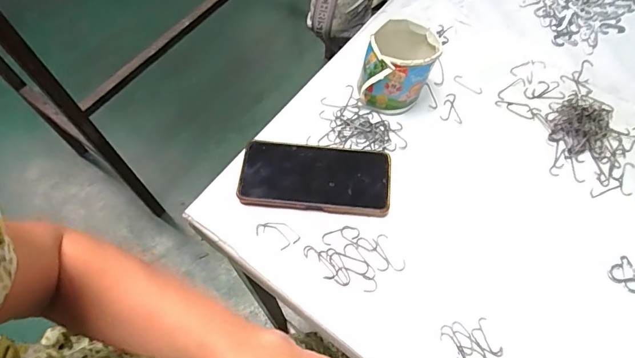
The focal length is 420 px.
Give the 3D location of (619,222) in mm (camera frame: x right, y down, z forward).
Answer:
(329, 47, 456)

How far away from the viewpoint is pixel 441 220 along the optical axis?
1.524ft

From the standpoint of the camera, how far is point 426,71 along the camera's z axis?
485 millimetres

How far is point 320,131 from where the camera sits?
0.52 metres

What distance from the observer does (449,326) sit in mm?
411

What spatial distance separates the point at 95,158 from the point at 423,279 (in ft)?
4.46

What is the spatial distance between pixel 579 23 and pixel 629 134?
0.19 metres

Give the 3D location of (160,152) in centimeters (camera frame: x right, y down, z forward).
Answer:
(-60.0, -10.1, 160.0)

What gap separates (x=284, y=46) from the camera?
1.79 meters

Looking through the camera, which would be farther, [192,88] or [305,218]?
[192,88]

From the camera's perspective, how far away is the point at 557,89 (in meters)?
0.55

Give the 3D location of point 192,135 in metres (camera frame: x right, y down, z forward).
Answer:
(-0.489, -0.171, 1.644)

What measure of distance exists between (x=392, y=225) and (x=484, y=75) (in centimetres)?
25.5

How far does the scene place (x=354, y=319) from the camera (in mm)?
417

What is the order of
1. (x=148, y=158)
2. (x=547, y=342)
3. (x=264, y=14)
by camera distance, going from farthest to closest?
(x=264, y=14) → (x=148, y=158) → (x=547, y=342)

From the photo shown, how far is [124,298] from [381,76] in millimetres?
352

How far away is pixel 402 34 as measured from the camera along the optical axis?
516mm

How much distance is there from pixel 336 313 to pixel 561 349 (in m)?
0.22

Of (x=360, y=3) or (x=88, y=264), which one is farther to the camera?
(x=360, y=3)

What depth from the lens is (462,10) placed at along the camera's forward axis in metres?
0.62

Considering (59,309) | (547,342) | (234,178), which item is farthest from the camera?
(234,178)

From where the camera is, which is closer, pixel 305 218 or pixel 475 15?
pixel 305 218

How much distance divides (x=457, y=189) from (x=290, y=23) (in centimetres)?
152.2
